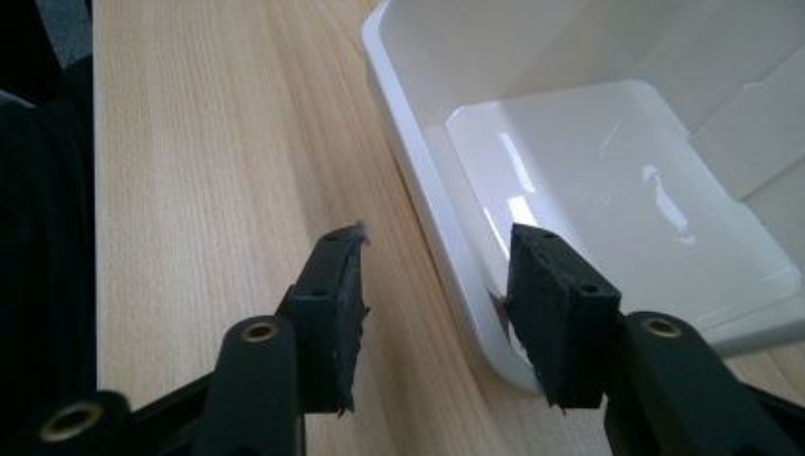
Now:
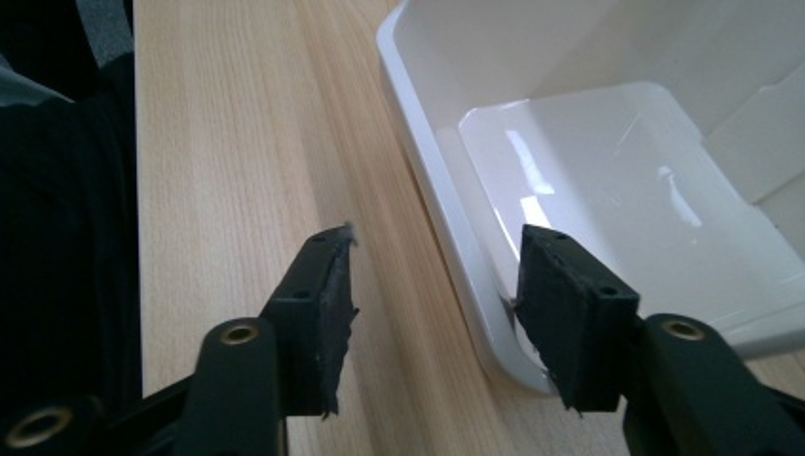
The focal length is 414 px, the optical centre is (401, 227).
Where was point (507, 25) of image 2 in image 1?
[480, 25]
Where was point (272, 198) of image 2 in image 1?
[239, 206]
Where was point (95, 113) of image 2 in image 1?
[55, 118]
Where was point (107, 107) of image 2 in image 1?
[67, 112]
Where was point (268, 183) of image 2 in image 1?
[235, 190]
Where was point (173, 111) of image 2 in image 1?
[135, 115]
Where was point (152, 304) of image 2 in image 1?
[110, 321]
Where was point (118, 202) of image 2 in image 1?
[79, 212]
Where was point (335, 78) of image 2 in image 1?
[306, 81]
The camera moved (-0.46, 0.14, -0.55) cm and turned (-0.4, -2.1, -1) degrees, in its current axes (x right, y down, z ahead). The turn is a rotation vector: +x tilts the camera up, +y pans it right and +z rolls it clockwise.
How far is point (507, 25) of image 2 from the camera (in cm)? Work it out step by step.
Match in image 1: (480, 25)
Lens distortion: small
With the camera's turn undone = (480, 25) rotated by (0.4, 2.1, 1) degrees = (500, 21)
Disparity in x = 500 - 507 = -7 px, too small to triangulate
Depth by eye ~ 17.4 cm
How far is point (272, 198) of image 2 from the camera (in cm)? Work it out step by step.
Match in image 1: (239, 206)
Lens distortion: small
With the camera's turn undone = (239, 206) rotated by (0.4, 2.1, 1) degrees = (257, 201)
Disparity in x = 257 - 272 = -15 px
Pixels from centre = 257 - 401 = -144 px
Depth = (focal length * move right - pixels from centre * move ahead) / disparity = (414 * (-0.46) - (-144) * (-0.55)) / (-15) = (-190.44 - 79.2) / (-15) = -269.64 / (-15) = 18.0 cm
